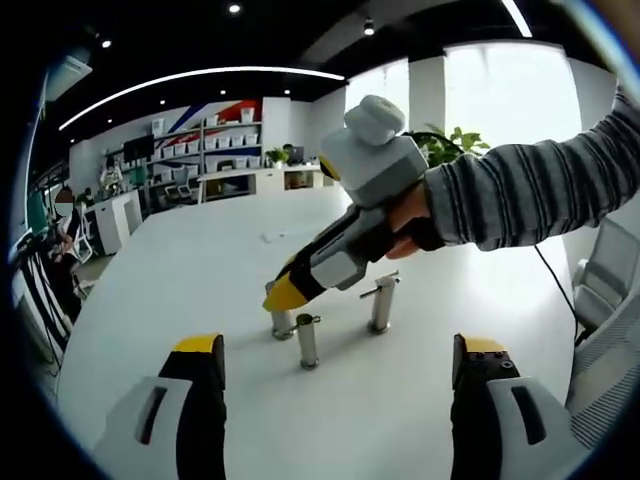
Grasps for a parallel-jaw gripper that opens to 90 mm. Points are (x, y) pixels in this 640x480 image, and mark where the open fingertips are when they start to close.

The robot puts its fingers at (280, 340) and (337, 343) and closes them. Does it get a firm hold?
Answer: Yes

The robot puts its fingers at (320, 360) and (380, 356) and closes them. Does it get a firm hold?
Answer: No

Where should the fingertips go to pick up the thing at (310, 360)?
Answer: [[289, 339], [327, 345]]

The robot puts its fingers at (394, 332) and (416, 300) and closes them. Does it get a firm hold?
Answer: No

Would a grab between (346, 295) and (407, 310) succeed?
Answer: Yes

